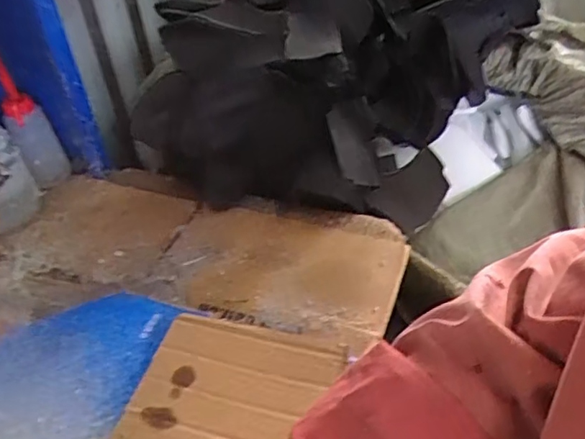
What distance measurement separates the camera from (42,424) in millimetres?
463

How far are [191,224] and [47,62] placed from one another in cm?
23.2

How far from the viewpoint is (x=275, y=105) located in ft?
2.151

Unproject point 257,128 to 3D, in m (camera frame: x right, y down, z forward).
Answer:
(-0.042, -0.108, 0.683)

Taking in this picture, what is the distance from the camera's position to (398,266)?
0.578 metres

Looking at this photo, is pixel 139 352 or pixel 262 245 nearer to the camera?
pixel 139 352

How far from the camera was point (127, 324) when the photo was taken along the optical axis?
1.738 feet

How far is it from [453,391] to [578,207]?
67.2cm

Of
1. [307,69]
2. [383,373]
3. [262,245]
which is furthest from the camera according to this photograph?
[307,69]

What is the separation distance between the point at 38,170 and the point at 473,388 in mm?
590

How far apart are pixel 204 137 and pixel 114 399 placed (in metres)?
0.330

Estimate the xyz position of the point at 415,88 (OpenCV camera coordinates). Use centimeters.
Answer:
(16.8, -17.8, 78.2)

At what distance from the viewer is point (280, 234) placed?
612mm

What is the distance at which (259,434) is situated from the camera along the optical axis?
17.31 inches

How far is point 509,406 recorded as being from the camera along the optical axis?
270 mm

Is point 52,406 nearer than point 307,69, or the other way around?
point 52,406

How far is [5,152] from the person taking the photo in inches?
24.25

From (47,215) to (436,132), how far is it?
21.42 inches

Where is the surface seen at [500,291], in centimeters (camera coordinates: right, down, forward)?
(11.9, 4.1, 33.0)

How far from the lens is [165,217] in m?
0.642

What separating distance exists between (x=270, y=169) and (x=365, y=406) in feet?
1.550

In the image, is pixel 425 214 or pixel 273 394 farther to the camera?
pixel 425 214

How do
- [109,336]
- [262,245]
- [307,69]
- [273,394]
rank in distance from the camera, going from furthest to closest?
[307,69], [262,245], [109,336], [273,394]
